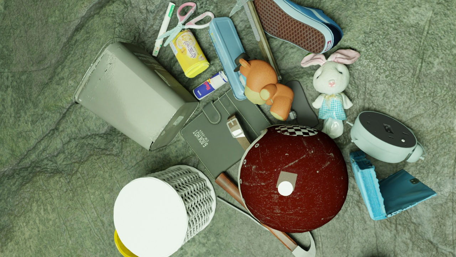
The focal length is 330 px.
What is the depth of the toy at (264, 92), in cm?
71.9
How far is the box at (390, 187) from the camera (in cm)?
63.0
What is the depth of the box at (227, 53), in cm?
80.7
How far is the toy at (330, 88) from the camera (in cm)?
71.6
